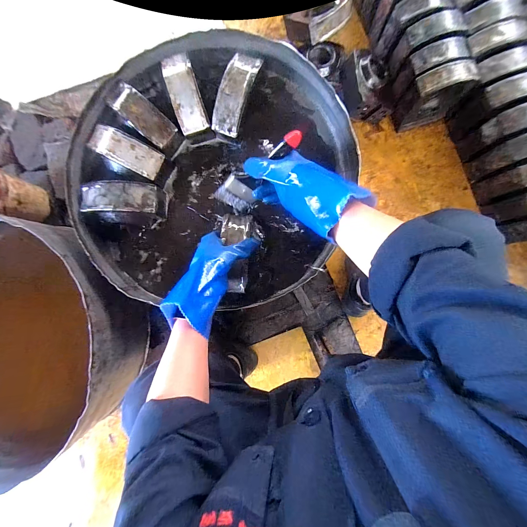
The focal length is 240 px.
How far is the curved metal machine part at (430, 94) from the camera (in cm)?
73.6
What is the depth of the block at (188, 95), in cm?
48.8
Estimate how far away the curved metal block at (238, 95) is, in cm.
48.5
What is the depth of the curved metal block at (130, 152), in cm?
48.7
